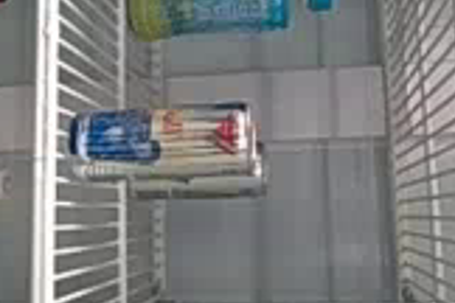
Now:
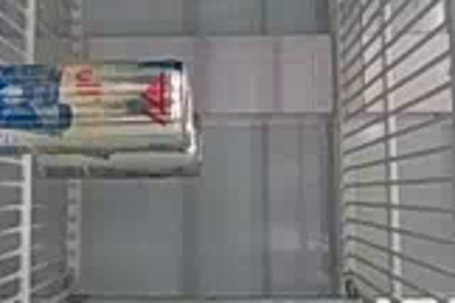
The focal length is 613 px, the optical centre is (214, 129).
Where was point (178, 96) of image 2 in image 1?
[243, 131]
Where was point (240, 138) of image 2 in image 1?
[302, 161]
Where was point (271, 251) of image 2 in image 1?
[333, 261]
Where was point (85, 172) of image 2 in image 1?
[169, 194]
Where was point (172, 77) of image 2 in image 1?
[238, 116]
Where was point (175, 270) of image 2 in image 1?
[248, 280]
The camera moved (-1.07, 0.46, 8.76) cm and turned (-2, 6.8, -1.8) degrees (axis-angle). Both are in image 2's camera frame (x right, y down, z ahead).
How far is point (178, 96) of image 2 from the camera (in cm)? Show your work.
Same point in image 1: (243, 131)
Lens distortion: small
Without the rotation = (243, 131) rotated by (2, -6.8, 1.8) degrees = (170, 109)
Disparity in y = 109 - 96 = 13 px
Pixels from centre = 109 - 129 = -20 px
Depth = (focal length * move down - pixels from centre * move ahead) / disparity = (613 * 0.46 - (-20) * 8.76) / 13 = (281.98 - (-175.2)) / 13 = 457.18 / 13 = 35.2 cm
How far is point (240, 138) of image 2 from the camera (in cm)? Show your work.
Same point in image 1: (302, 161)
Lens distortion: small
Without the rotation = (302, 161) rotated by (2, -6.8, 1.8) degrees = (228, 141)
Disparity in x = 228 - 240 = -12 px
Pixels from centre = 228 - 214 = 14 px
Depth = (focal length * move right - pixels from centre * move ahead) / disparity = (613 * (-1.07) - 14 * 8.76) / (-12) = (-655.91 - 122.64) / (-12) = -778.55 / (-12) = 64.9 cm
